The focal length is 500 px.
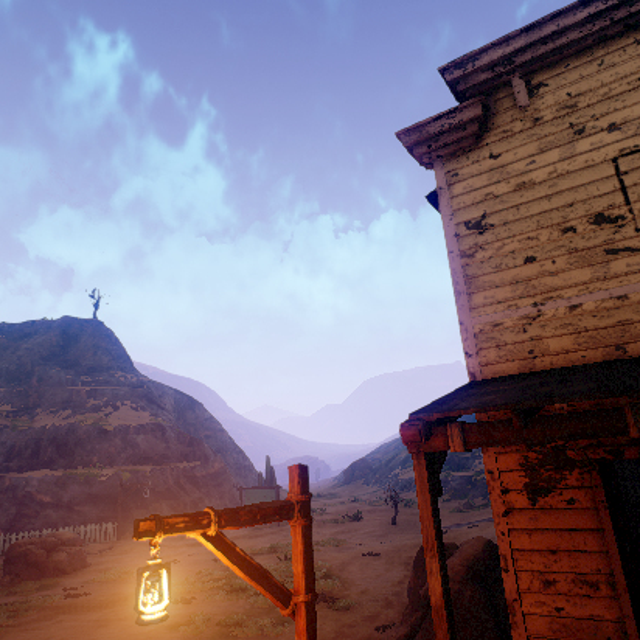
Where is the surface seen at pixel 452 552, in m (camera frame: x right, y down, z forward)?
(2.76, 4.77, 10.69)

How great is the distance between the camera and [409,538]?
2189 cm

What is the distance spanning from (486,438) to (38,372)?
5343 centimetres

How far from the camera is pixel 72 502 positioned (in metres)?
28.8

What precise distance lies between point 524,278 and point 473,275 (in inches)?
26.5

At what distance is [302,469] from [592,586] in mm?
3409

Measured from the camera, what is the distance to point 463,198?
712cm

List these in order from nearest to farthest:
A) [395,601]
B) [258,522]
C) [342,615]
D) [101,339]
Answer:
[258,522] → [342,615] → [395,601] → [101,339]

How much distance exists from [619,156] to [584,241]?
1152 mm

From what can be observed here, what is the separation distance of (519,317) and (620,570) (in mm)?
2871

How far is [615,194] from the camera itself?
6029 millimetres

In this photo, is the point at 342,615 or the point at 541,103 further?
the point at 342,615

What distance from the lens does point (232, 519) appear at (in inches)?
176

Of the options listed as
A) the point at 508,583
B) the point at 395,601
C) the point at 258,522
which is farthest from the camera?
the point at 395,601

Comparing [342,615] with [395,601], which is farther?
[395,601]

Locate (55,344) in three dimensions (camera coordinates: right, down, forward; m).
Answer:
(-29.02, 2.45, 54.79)

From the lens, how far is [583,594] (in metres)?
5.54

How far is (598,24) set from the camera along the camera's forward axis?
6286mm

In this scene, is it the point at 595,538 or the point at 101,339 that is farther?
the point at 101,339

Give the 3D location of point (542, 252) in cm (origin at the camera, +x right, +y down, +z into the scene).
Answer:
(288, -89, 638)

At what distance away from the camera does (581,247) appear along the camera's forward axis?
613 centimetres

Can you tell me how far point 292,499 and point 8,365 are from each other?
53.7m

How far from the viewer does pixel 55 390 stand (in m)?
43.8
